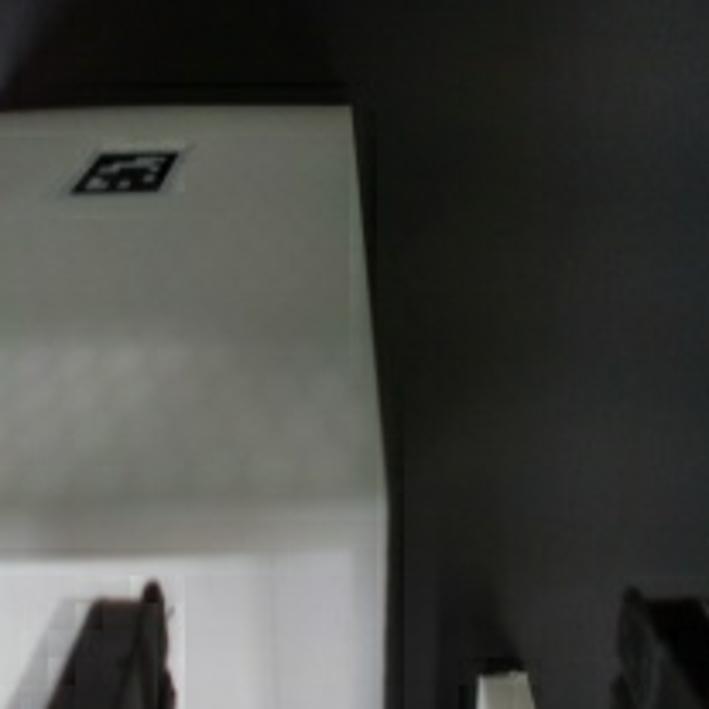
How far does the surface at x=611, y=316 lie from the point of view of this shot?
19.4 cm
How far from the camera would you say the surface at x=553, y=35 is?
16.9 cm
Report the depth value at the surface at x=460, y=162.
17.8 cm
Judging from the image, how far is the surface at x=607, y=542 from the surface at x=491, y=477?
5.3 cm
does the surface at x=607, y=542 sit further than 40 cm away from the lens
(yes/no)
no
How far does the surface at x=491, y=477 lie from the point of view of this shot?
20.8 cm
